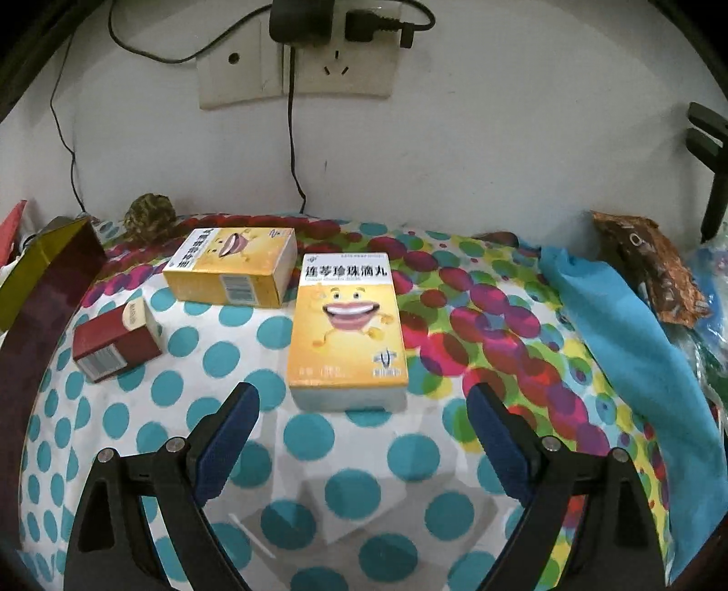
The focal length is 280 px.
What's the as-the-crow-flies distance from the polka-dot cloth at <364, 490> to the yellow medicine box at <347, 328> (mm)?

Looks like 75 millimetres.

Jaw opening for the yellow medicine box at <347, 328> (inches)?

Looks like 1.9 inches.

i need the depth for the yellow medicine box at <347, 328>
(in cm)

12.8 centimetres from the camera.

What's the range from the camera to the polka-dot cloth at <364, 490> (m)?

It's about 0.104 metres away.

